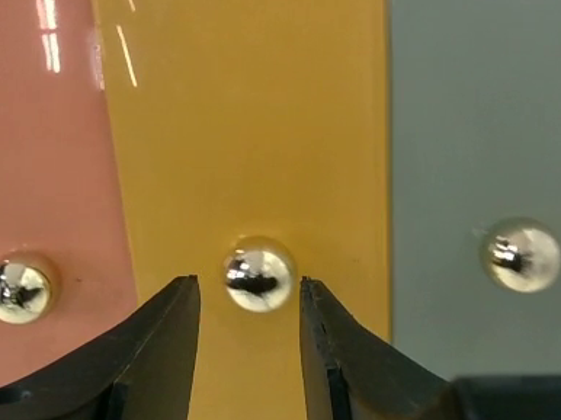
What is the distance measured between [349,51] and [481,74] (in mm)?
38

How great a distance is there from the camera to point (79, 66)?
16.2cm

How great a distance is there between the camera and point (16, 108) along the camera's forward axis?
0.17m

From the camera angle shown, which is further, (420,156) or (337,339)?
(420,156)

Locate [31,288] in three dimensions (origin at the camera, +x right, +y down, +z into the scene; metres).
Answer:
(-0.076, 0.024, 0.172)

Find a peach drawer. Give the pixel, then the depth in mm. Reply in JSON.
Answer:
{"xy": [3, 132], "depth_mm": 167}

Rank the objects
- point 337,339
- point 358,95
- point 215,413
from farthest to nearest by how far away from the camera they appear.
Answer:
point 215,413 → point 358,95 → point 337,339

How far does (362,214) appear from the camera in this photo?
0.17m

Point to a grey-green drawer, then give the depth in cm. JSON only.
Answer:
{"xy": [505, 103], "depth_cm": 16.4}

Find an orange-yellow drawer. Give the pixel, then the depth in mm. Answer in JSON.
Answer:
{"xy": [236, 74], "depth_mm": 162}

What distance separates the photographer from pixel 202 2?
0.516ft

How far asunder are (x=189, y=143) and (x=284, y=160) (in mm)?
28

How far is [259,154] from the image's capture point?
0.549 feet

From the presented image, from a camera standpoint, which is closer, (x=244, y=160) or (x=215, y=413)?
(x=244, y=160)

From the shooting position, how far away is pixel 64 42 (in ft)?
0.53

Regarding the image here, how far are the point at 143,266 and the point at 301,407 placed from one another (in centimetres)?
7.0

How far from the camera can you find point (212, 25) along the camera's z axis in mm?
159

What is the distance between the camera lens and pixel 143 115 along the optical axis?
0.17 m

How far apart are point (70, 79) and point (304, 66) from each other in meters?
0.07

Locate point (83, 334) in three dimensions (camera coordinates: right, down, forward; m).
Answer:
(-0.064, 0.040, 0.182)
